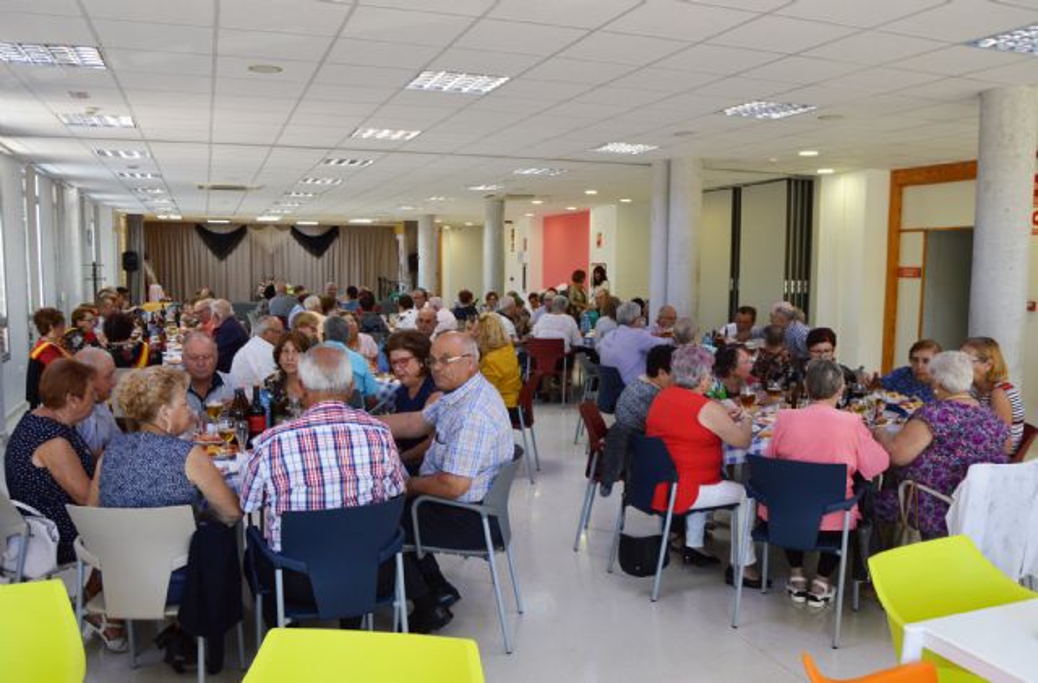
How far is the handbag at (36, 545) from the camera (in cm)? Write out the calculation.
Opposite edges: (26, 504), (27, 579)
Real size ≈ 30.4 cm
Apparent size = √((27 - 26)² + (579 - 504)²) = 75 px
Focal length ≈ 850 px
Depth = focal length × real size / apparent size = 850 × 30.4 / 75 = 344.5 cm
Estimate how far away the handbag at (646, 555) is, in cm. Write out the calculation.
Opposite edges: (617, 555), (670, 555)
Real size ≈ 27.6 cm
Apparent size = 670 - 617 = 53 px
Depth = focal length × real size / apparent size = 850 × 27.6 / 53 = 442.6 cm
